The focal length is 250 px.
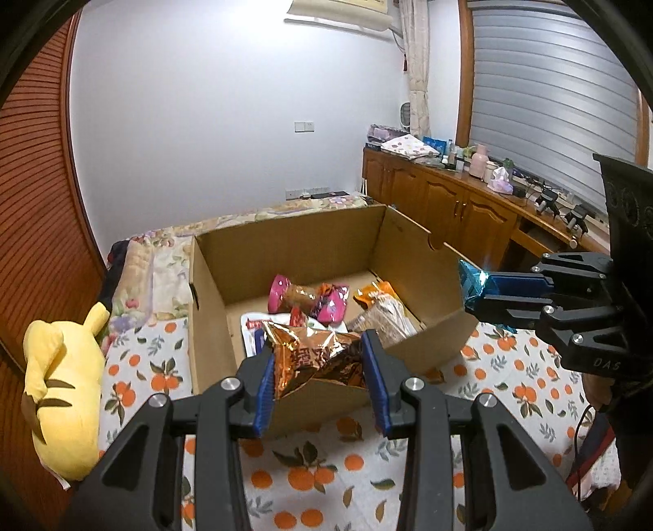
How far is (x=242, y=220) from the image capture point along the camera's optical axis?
1.241 meters

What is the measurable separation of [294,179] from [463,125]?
1502mm

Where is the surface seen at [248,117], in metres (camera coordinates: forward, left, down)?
(1.598, 0.584, -1.175)

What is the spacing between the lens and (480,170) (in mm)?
1368

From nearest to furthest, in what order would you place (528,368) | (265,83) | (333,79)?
(528,368) < (265,83) < (333,79)

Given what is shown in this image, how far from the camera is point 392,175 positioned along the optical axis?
1.896 metres

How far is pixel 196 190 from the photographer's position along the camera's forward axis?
1.737m

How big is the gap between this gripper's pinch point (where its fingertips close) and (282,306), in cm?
23.1

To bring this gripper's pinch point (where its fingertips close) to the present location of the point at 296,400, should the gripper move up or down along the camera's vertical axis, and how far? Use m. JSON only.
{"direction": "down", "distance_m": 0.059}

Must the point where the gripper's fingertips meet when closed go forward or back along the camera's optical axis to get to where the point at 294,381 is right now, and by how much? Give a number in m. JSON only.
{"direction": "back", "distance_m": 0.030}

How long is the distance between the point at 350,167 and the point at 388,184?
0.439 meters

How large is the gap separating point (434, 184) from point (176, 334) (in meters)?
1.695

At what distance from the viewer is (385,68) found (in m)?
1.723

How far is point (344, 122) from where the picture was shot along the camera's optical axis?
6.329 ft

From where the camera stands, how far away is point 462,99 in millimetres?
1389

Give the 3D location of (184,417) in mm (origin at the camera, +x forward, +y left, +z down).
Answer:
(61, 45, 47)

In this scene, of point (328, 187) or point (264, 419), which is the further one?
point (328, 187)

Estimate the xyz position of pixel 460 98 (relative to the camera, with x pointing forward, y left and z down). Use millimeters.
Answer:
(1400, -1060, -1351)

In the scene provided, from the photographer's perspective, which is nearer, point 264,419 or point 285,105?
point 264,419

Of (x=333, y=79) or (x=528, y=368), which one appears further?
(x=333, y=79)

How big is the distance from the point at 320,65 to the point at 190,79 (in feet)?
3.383

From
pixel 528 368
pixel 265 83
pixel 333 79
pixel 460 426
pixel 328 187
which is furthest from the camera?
pixel 328 187

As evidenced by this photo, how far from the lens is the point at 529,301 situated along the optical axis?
0.106 metres

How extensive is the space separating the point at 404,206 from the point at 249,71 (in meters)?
1.637

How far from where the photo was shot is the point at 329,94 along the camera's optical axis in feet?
5.664

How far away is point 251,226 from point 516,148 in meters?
1.868

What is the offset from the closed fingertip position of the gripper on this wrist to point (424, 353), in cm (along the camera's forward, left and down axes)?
(8.9, -9.6, 4.4)
